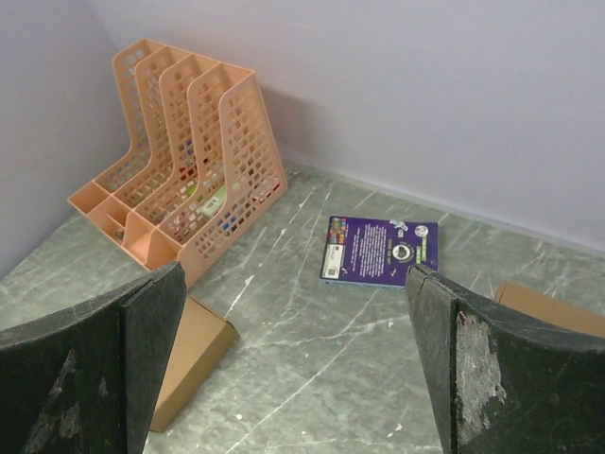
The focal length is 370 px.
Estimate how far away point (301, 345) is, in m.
0.592
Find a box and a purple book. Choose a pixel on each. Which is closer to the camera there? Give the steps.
Box: at (204, 338), depth ≈ 56.8 cm
Purple book: at (369, 251), depth ≈ 65.6 cm
Compare the depths: 56.8 < 65.6
Closer to the camera: box
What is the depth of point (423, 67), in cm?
53.3
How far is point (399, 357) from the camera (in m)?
0.557
